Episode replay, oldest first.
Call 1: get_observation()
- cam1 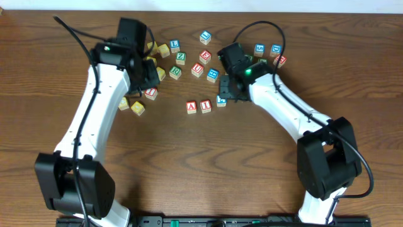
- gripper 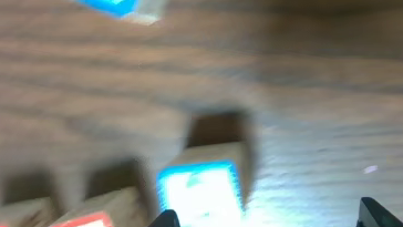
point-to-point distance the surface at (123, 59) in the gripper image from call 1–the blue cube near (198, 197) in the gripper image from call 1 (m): 0.075
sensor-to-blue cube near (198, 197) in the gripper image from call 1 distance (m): 0.142
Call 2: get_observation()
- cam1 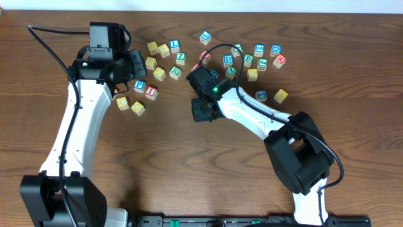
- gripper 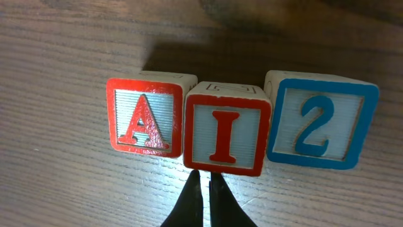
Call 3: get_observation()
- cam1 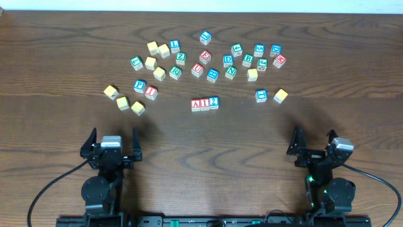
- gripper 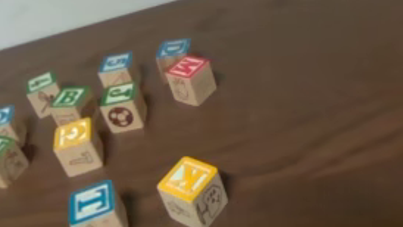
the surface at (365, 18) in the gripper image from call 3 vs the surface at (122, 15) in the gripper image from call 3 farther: surface at (122, 15) in the gripper image from call 3
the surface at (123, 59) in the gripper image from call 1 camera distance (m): 0.175
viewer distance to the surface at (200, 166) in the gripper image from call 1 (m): 0.140
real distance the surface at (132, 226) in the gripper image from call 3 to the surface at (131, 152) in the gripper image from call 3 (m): 0.077
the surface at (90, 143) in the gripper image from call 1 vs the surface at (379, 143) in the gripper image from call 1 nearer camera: surface at (379, 143) in the gripper image from call 1
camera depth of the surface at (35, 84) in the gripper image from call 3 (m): 0.462
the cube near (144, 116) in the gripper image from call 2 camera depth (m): 0.074
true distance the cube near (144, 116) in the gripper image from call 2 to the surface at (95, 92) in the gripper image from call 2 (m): 0.051
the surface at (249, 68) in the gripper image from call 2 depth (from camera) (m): 0.093
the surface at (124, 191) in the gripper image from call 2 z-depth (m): 0.123
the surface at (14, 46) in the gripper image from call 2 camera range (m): 0.109
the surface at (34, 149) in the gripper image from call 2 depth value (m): 0.126
